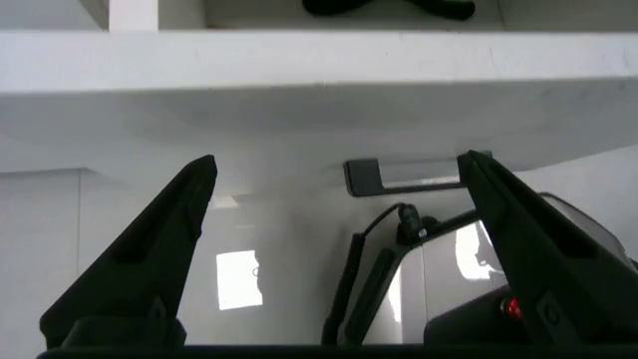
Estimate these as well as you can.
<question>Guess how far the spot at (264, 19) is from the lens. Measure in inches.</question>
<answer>11.1 in, roughly.</answer>
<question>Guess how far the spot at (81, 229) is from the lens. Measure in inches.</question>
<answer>21.3 in, roughly.</answer>
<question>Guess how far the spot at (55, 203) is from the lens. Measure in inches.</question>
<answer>21.5 in, roughly.</answer>
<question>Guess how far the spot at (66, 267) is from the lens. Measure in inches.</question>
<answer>21.1 in, roughly.</answer>
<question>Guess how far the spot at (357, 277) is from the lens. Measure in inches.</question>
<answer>20.8 in, roughly.</answer>
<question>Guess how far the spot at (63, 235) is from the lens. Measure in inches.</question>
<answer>21.1 in, roughly.</answer>
